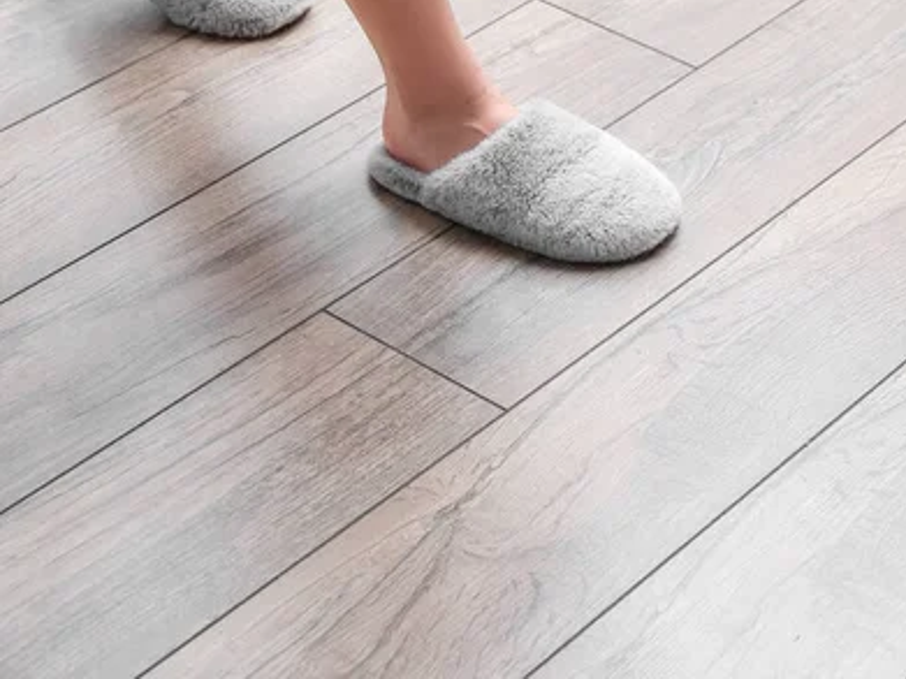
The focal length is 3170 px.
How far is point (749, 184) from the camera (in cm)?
249.6
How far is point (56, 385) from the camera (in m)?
2.313
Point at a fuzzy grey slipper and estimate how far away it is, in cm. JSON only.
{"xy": [548, 188], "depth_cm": 243.9}
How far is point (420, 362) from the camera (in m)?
2.330
